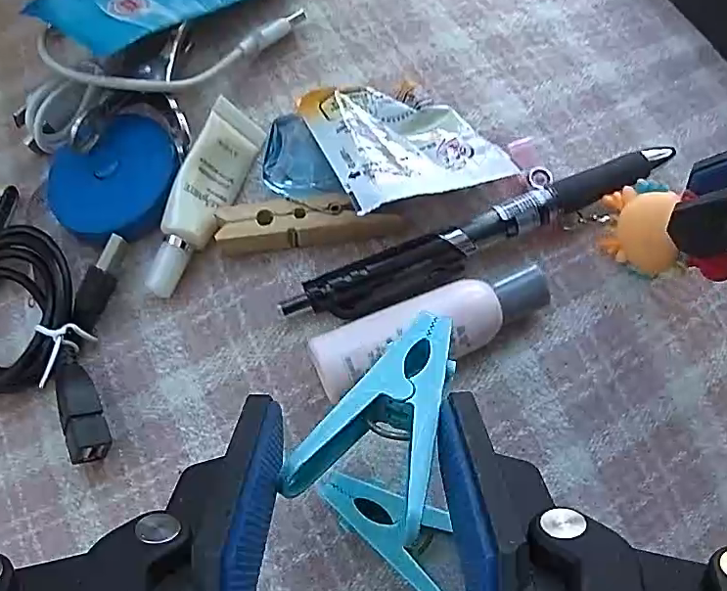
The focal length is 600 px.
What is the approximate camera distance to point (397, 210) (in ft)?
0.632

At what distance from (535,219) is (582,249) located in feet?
0.069

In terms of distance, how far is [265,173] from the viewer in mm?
188

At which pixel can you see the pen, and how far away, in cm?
(470, 227), 18.0 cm

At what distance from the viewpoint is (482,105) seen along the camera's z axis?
0.211 m

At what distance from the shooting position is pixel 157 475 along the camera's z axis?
0.166 m

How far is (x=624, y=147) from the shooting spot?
205mm

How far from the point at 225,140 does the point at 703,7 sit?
21.9 centimetres

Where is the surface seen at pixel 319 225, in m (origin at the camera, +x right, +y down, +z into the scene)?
(-0.013, -0.021, 0.181)

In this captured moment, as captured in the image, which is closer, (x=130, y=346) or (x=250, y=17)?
(x=130, y=346)

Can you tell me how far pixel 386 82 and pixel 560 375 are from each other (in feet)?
0.403

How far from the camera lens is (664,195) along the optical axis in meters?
0.164

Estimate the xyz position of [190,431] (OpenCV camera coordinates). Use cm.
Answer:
(-5.1, 4.1, 17.1)

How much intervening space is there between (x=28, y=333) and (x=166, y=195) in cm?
6.7

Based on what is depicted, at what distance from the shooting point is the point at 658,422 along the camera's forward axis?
169mm

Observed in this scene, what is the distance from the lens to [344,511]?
15.1 centimetres

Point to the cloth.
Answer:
(567, 2)

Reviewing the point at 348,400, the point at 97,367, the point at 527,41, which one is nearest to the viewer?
the point at 348,400

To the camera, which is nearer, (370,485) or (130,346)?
(370,485)
